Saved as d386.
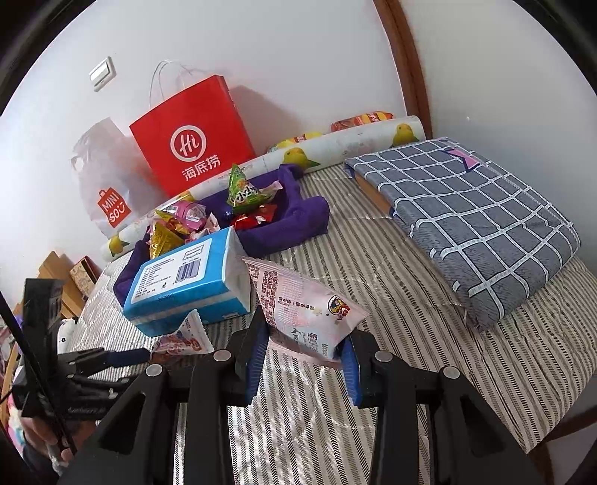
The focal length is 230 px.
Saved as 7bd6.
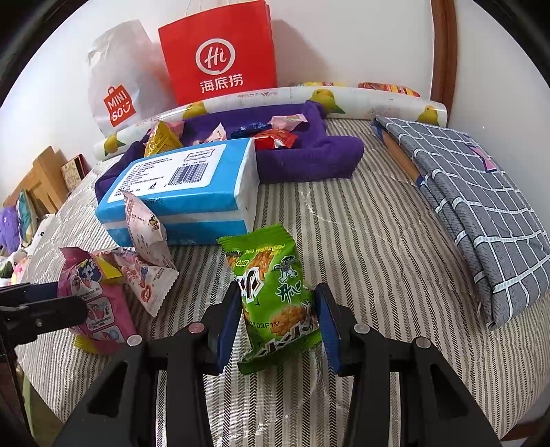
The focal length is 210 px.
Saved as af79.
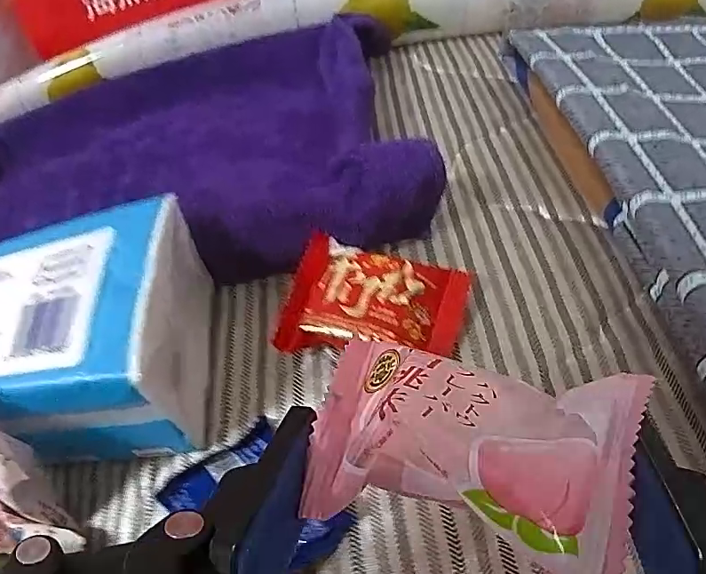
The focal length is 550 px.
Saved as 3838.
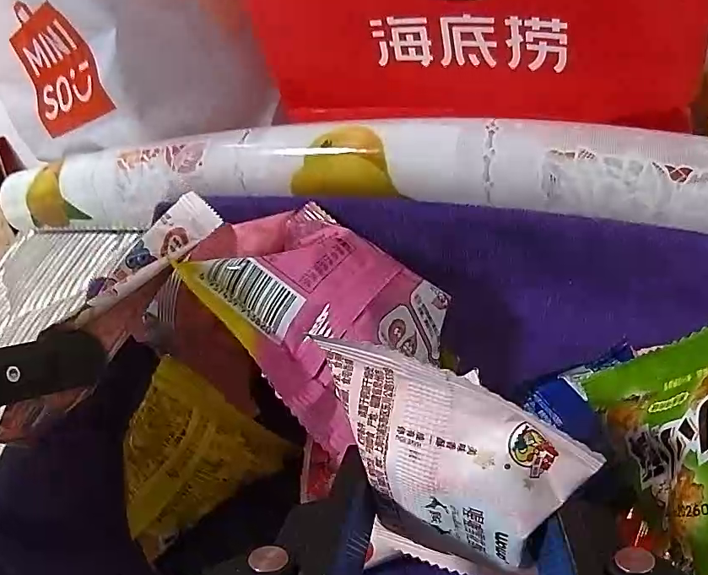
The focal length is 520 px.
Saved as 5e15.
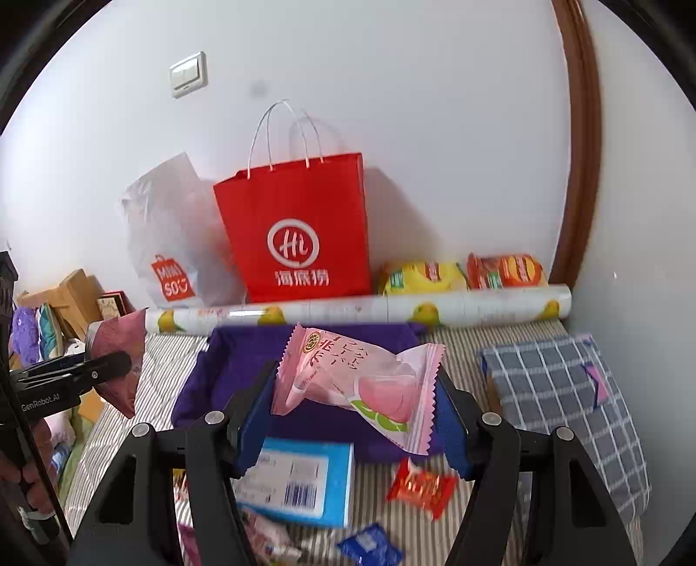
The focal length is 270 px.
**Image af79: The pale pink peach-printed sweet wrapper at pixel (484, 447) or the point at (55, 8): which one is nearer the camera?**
pale pink peach-printed sweet wrapper at pixel (484, 447)

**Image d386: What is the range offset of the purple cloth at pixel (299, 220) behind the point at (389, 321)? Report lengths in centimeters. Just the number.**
9.1

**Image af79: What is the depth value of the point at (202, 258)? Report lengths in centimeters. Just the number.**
24.4

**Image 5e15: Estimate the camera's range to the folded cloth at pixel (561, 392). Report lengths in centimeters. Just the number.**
26.7

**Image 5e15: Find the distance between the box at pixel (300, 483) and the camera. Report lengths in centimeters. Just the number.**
20.1

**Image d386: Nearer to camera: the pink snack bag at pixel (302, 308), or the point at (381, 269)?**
pink snack bag at pixel (302, 308)

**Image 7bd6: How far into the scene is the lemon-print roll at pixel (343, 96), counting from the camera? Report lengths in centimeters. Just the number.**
32.3

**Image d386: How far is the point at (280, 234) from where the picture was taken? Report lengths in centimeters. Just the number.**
27.3

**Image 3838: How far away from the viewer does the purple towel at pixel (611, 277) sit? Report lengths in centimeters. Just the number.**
19.7

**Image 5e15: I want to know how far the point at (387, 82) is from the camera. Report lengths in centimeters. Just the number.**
35.6

